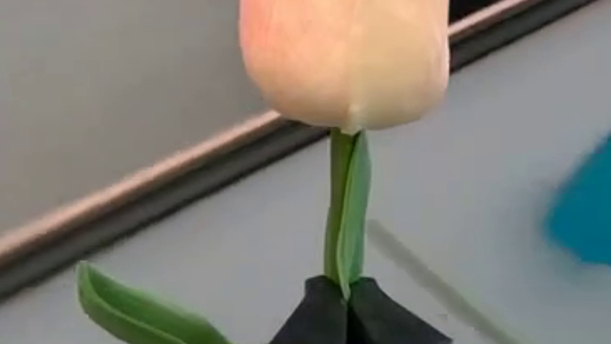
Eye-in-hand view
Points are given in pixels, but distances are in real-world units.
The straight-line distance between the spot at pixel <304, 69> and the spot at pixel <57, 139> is 26.5 centimeters.
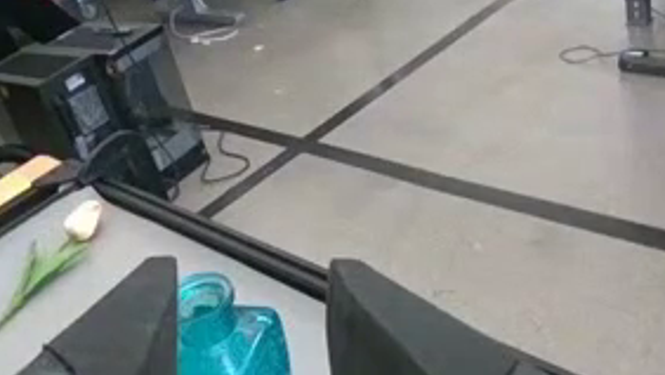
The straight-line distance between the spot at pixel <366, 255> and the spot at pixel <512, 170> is 48.7 centimeters.
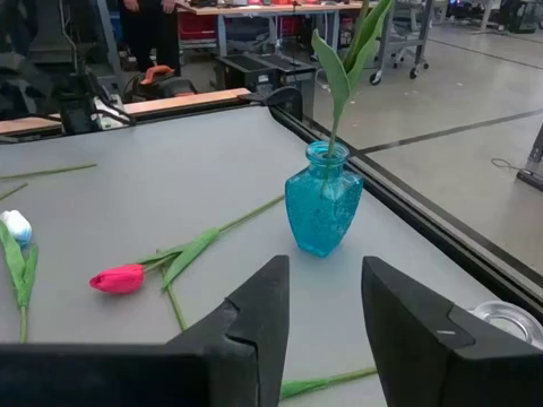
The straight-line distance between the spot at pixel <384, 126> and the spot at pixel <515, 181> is 103.0 centimeters.
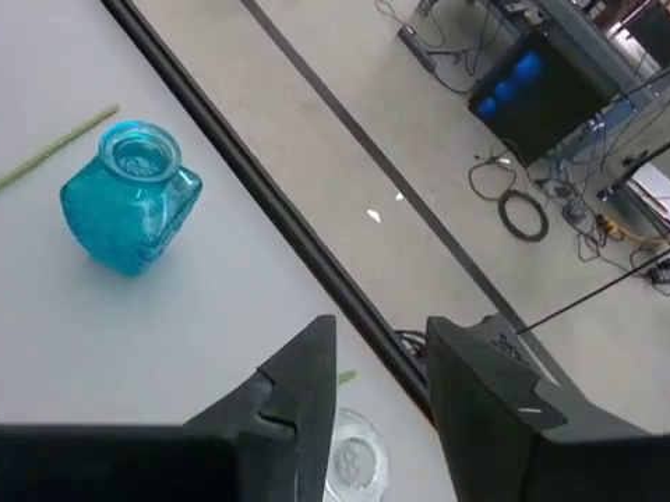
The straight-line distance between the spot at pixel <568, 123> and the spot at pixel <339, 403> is 206.3 centimeters.
